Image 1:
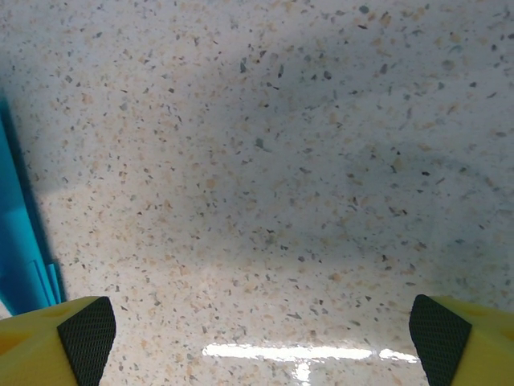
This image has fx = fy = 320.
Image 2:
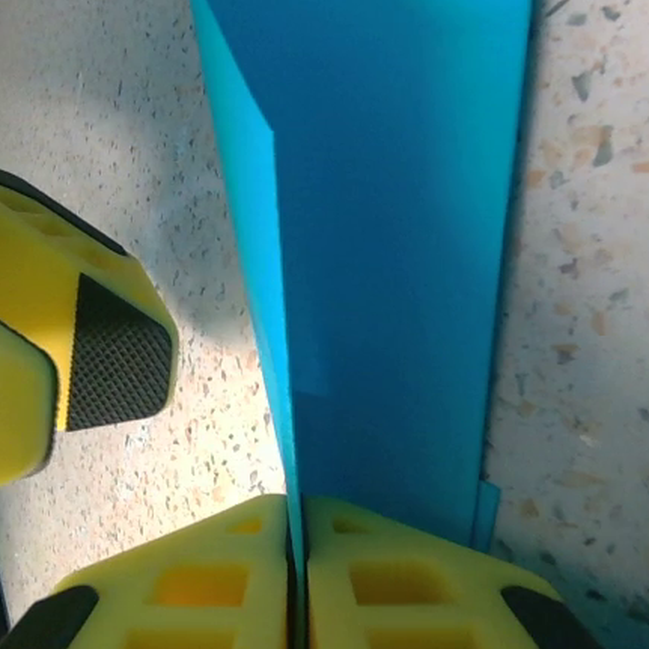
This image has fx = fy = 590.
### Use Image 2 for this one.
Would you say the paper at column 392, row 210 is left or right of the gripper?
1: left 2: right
2

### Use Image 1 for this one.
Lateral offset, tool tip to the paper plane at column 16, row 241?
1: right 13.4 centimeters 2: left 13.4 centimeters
2

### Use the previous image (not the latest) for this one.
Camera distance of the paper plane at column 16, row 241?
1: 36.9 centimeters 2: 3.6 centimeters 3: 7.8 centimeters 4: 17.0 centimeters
4

